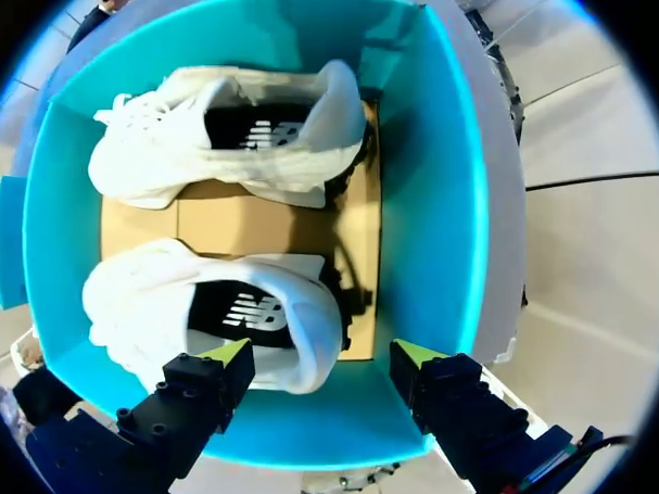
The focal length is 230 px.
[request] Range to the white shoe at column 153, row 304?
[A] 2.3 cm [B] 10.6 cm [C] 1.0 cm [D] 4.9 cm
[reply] [B]
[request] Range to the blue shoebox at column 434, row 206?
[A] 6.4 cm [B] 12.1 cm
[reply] [B]
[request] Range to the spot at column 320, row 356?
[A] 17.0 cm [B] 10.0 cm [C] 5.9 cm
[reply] [B]
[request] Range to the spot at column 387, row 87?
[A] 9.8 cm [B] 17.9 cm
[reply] [B]
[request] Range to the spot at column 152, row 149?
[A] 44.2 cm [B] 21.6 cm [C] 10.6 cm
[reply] [C]
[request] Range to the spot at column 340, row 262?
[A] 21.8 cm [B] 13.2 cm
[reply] [A]
